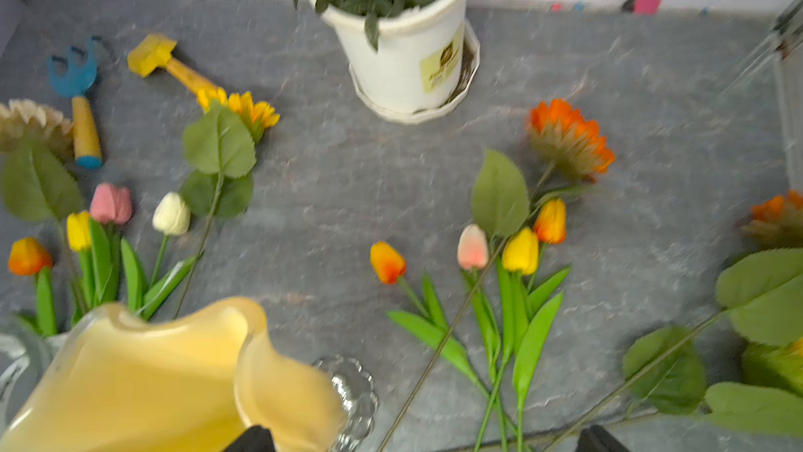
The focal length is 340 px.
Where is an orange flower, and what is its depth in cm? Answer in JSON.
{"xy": [566, 139], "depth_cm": 33.3}
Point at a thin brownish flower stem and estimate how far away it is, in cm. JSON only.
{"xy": [706, 324], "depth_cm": 31.3}
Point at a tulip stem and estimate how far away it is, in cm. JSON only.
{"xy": [158, 261], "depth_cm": 40.8}
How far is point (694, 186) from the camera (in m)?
0.373
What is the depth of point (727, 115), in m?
0.391
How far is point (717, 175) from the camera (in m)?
0.374
